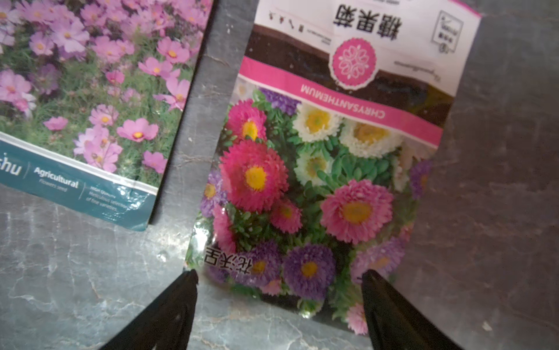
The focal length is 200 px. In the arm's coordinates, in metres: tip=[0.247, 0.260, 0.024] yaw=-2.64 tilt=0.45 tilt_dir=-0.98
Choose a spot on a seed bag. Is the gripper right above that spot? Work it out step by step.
Seed bag: pixel (97, 61)
Spot straight below the gripper: (277, 269)
Error right in the image ≈ -0.092 m
Error up in the image ≈ 0.102 m
Image right, in the arm's axes = (cos(yaw), sin(yaw)) = (cos(-2.64), sin(-2.64)) = (-0.877, -0.481)
Image up, in the arm's axes = (-sin(yaw), cos(yaw)) = (0.481, -0.877)
Move = error right · image right + error up · image up = -0.092 · (-0.877, -0.481) + 0.102 · (0.481, -0.877) = (0.130, -0.045) m
Goal = tip + move = (0.247, 0.260) + (0.130, -0.045) = (0.377, 0.215) m
Length of the move = √(0.130² + (-0.045)²) = 0.138 m
Lined up (within 0.02 m)? 0.138 ≥ 0.02, so no
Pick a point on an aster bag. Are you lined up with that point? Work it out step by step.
Aster bag: pixel (346, 86)
Spot straight below the gripper: (277, 269)
Error right in the image ≈ 0.036 m
Error up in the image ≈ 0.093 m
Image right, in the arm's axes = (cos(yaw), sin(yaw)) = (cos(-2.64), sin(-2.64)) = (-0.877, -0.481)
Image up, in the arm's axes = (-sin(yaw), cos(yaw)) = (0.481, -0.877)
Move = error right · image right + error up · image up = 0.036 · (-0.877, -0.481) + 0.093 · (0.481, -0.877) = (0.013, -0.099) m
Goal = tip + move = (0.247, 0.260) + (0.013, -0.099) = (0.260, 0.161) m
Length of the move = √(0.013² + (-0.099)²) = 0.100 m
Lined up (within 0.02 m)? 0.100 ≥ 0.02, so no
